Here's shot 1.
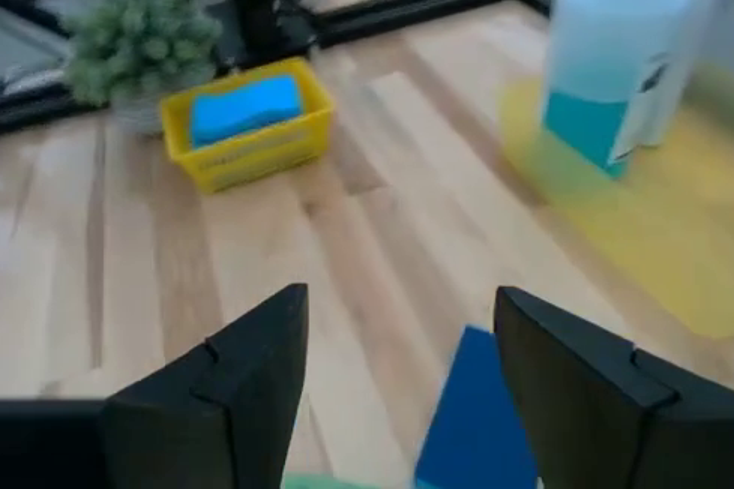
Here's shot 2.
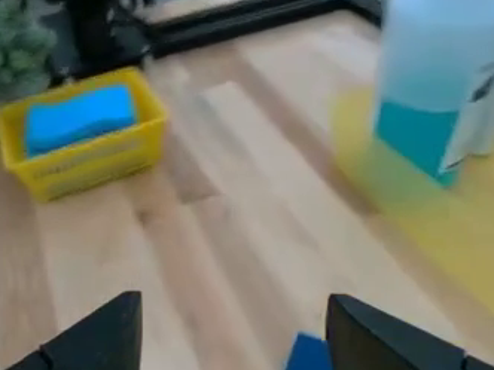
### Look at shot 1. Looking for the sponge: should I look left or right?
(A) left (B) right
(A)

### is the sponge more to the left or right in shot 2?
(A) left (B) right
(A)

